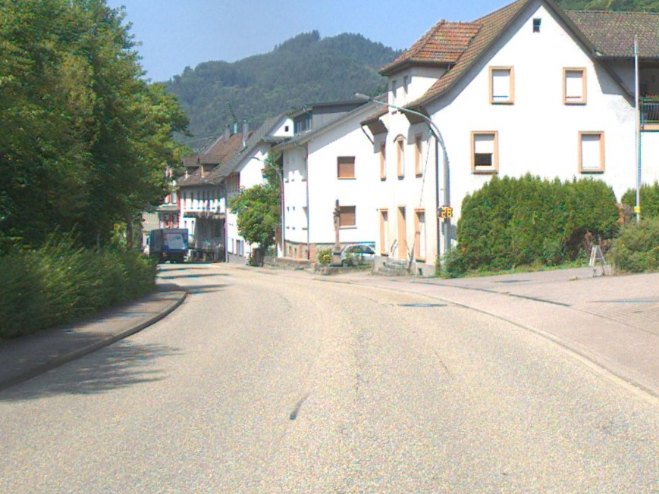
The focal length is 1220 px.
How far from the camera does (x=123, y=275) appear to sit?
3127 cm

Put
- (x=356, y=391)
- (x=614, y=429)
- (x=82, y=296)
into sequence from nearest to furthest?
(x=614, y=429) → (x=356, y=391) → (x=82, y=296)

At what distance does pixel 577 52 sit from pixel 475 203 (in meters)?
10.1

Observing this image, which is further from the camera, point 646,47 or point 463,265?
point 646,47

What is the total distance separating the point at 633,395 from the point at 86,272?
52.3 ft

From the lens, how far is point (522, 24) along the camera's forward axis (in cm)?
5312

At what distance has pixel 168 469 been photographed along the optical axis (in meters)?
8.59

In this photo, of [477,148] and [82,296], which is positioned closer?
[82,296]

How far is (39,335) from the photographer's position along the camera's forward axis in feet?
70.6

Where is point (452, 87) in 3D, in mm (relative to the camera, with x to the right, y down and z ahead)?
(5296, -6575, 52580)

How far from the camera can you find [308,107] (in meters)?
78.4

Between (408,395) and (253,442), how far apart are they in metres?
3.07

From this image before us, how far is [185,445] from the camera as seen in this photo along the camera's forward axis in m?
9.70

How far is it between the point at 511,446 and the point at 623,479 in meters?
1.29

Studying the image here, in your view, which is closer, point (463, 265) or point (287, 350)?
point (287, 350)

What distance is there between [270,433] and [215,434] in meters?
0.49

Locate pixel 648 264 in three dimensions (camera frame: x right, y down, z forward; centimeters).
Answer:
(961, 50, 3620)

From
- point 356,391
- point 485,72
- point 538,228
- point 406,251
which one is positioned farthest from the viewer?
point 406,251

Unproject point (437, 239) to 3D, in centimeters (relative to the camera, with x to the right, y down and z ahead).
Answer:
(463, -29, 5266)

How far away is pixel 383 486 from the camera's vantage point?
7.79 m

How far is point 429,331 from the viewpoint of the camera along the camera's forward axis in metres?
20.9

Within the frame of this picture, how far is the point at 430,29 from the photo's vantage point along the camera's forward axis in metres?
58.4

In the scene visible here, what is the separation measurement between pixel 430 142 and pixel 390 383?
3992 cm
